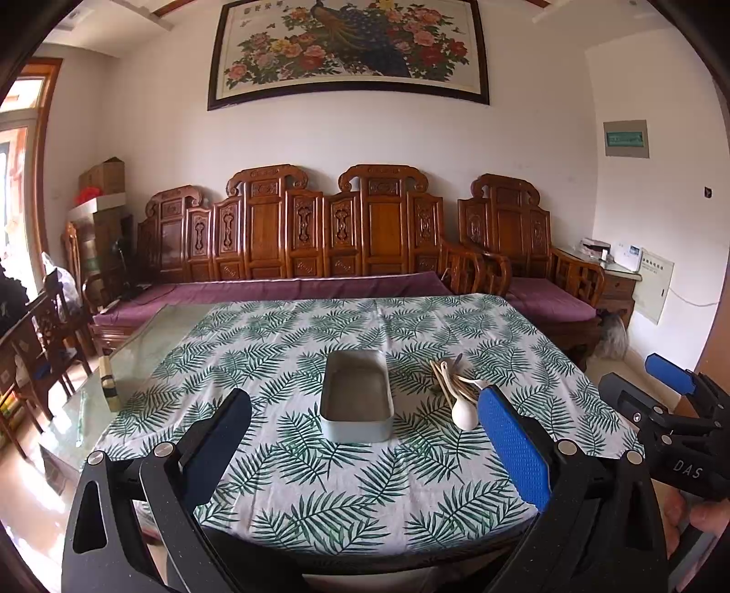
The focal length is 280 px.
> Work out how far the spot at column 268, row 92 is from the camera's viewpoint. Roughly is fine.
50 in
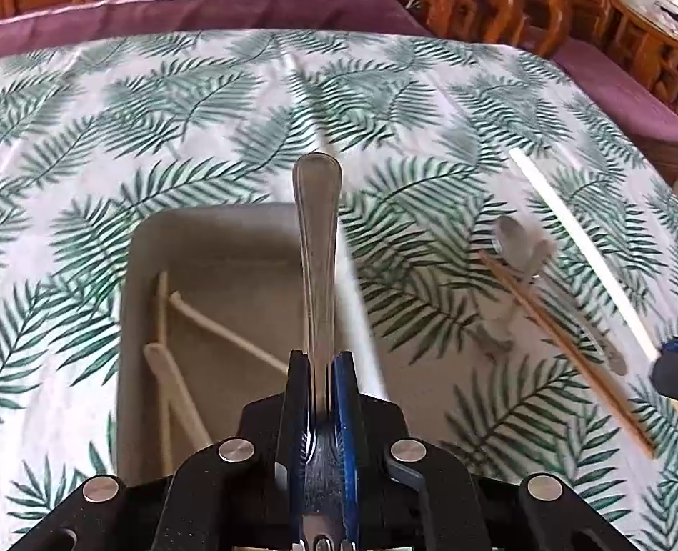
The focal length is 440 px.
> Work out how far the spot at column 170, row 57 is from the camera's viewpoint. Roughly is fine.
18 in
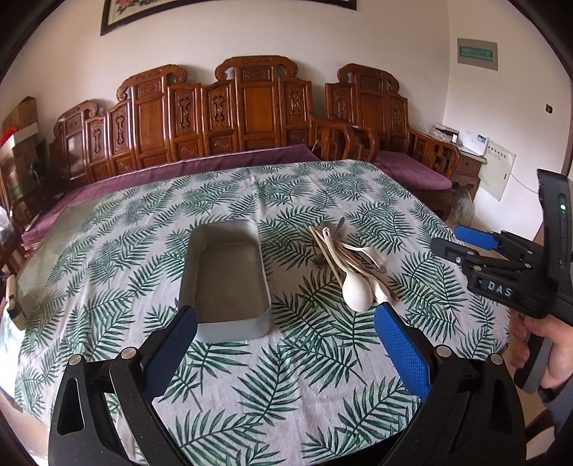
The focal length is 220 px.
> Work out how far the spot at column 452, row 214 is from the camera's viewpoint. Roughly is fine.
55 in
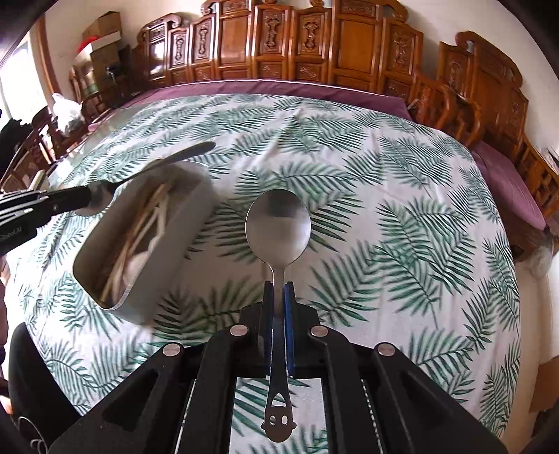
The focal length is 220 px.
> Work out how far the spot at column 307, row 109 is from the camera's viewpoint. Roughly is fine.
18 in
